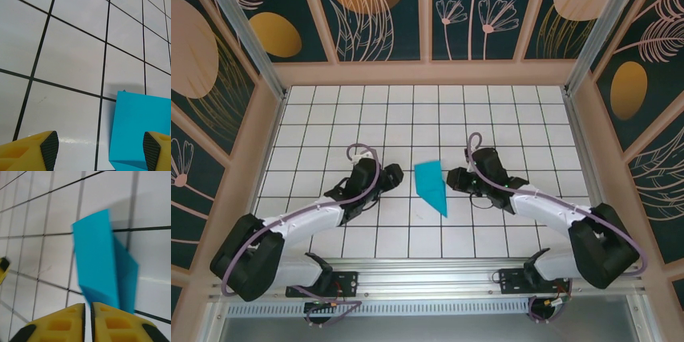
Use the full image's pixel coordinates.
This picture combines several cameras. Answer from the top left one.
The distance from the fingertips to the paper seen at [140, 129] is 0.130 m.
